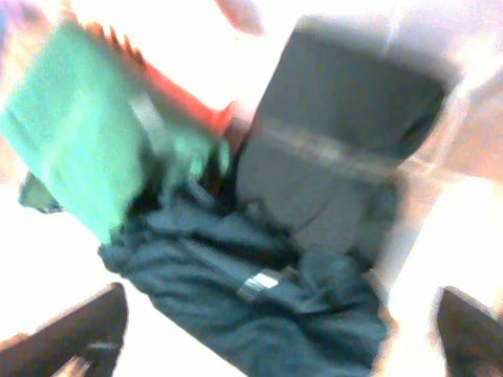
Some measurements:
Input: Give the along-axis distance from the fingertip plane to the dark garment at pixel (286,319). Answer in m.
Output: 0.090 metres along the approach axis.
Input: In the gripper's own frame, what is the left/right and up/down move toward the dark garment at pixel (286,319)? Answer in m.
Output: It's 0.002 metres to the right and 0.096 metres down in the gripper's frame.
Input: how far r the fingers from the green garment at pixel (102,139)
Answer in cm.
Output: My estimate: 20.0 centimetres.
